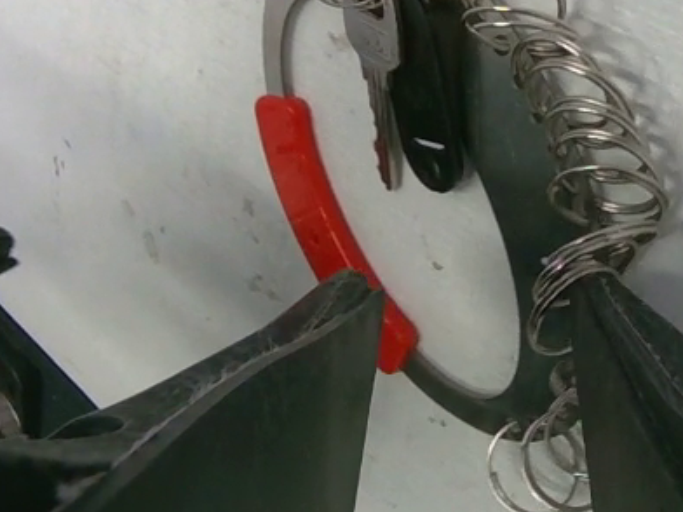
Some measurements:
Using depth, how far is point (499, 481) from point (150, 143)?

around 6.1 inches

distance point (159, 357) and point (380, 425)

around 4.5 inches

From where the camera stands, is point (159, 357) or point (532, 248) closer?

point (532, 248)

Compute the depth of point (380, 425) in camera coordinates.

around 8.9 inches

How far is point (499, 481) from where the picture was taken?

around 7.8 inches

Please tell me the depth of point (628, 201) as seen from the camera.

around 5.6 inches

Is point (150, 143) less than 5 inches out from the lens?

no

